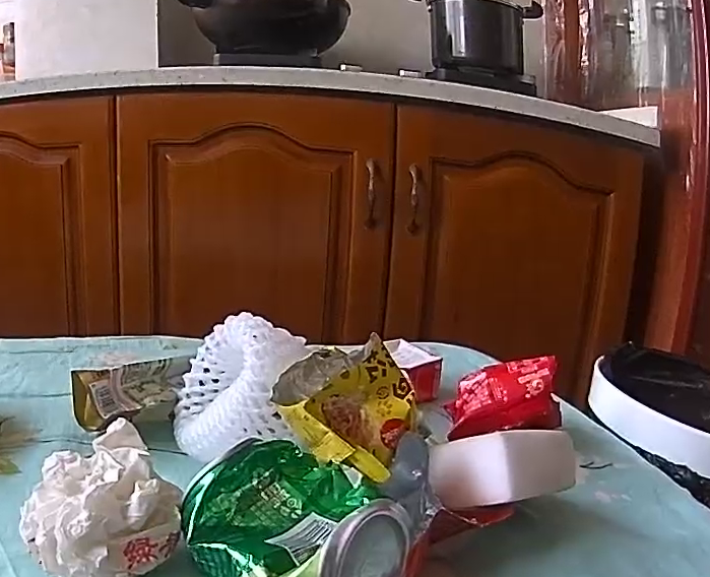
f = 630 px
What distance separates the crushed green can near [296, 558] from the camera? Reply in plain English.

Looks like 0.207 m.

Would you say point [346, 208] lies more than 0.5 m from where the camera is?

yes

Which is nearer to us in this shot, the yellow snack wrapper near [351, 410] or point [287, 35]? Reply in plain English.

The yellow snack wrapper near [351, 410] sits closer.

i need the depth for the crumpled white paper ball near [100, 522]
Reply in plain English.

Approximately 0.202 m.

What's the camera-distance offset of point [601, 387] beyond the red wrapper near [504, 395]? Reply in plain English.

0.098 m farther.

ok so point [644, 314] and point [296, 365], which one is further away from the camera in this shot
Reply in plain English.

I'd go with point [644, 314].

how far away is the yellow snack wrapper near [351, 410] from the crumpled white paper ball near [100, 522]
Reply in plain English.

~0.117 m

